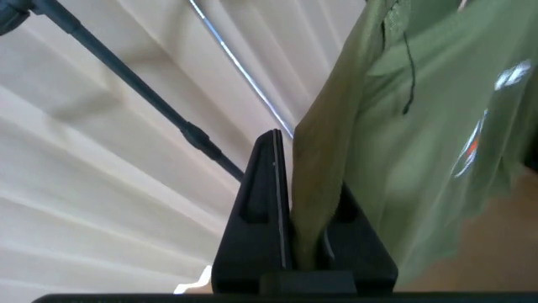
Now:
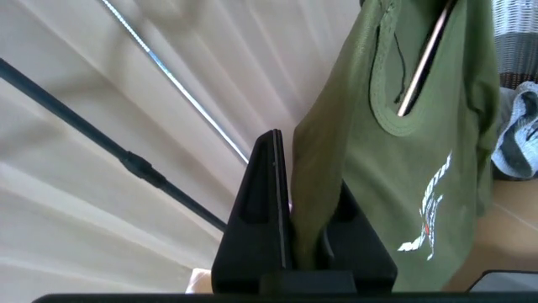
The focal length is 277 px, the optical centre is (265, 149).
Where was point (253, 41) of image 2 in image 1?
[310, 12]
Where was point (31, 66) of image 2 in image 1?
[99, 36]
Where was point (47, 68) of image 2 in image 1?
[112, 38]
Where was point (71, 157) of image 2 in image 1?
[129, 127]
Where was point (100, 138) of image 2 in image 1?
[164, 108]
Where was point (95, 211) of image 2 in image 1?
[149, 179]
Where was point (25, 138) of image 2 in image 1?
[91, 106]
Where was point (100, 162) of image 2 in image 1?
[154, 133]
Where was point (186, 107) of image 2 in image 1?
[238, 81]
